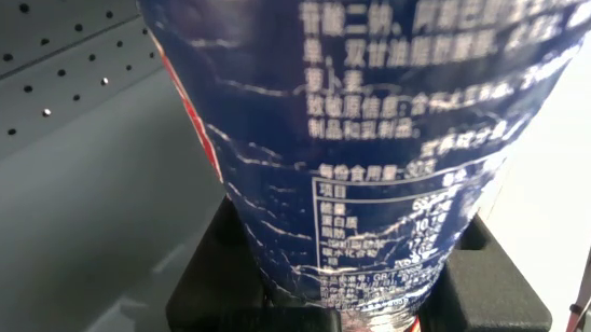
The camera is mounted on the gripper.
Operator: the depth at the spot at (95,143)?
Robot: about 29.4 cm
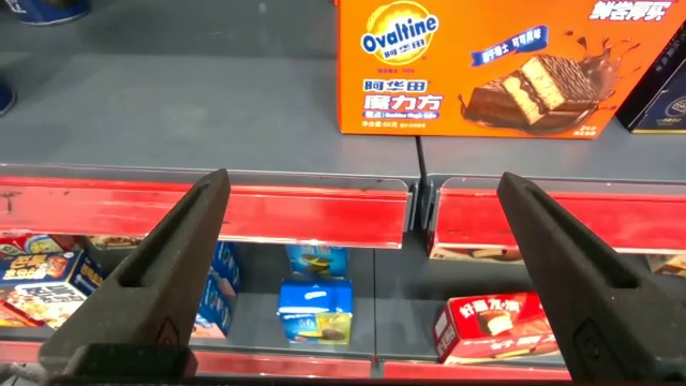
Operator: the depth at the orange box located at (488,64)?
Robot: about 20.8 cm
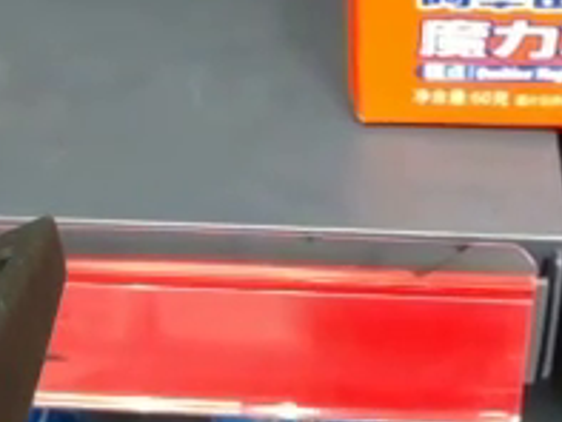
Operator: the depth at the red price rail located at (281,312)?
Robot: about 23.1 cm
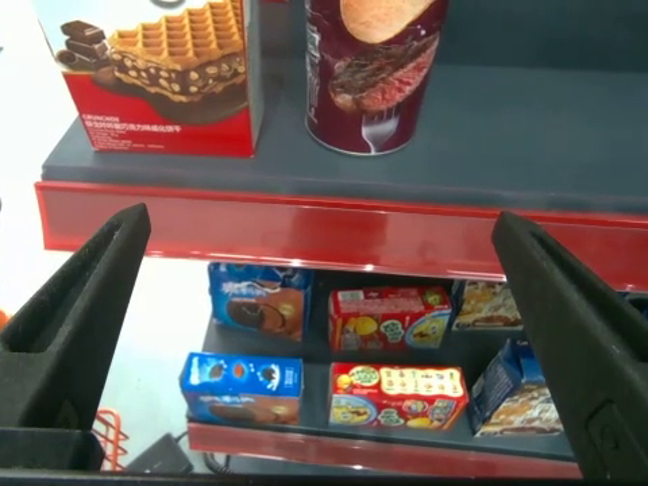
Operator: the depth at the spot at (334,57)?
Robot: about 21.4 cm
